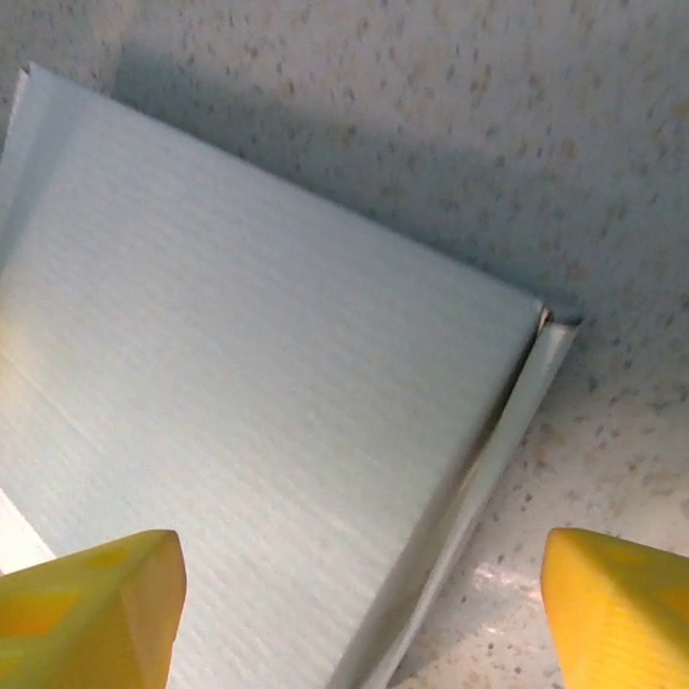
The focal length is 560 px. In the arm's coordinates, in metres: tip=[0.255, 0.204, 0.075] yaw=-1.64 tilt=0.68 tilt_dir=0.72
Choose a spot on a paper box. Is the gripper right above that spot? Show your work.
Paper box: pixel (205, 355)
Going straight down, the gripper lands at: (444, 505)
Error right in the image: about -0.063 m
Error up in the image: about 0.034 m
Image right, in the arm's axes = (cos(yaw), sin(yaw)) = (cos(-1.64), sin(-1.64)) = (-0.069, -0.998)
Image up, in the arm's axes = (-sin(yaw), cos(yaw)) = (0.998, -0.069)
Move = error right * image right + error up * image up = -0.063 * (-0.069, -0.998) + 0.034 * (0.998, -0.069) = (0.038, 0.061) m
New position = tip + move = (0.255, 0.204) + (0.038, 0.061) = (0.293, 0.265) m
Length of the move = sqrt(0.038^2 + 0.061^2) = 0.072 m
Lined up (within 0.02 m)? 0.072 >= 0.02, so no
